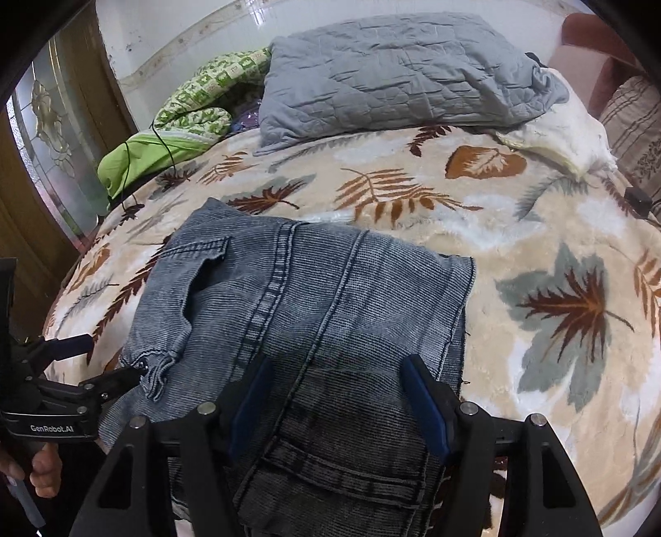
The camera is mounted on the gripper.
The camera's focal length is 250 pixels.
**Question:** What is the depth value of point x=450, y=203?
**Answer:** 21.5 cm

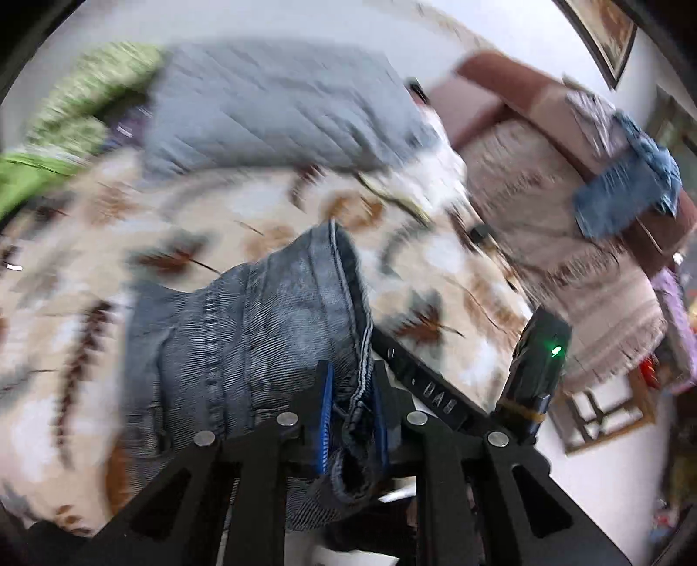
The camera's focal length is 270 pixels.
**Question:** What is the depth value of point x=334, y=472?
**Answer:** 9.7 cm

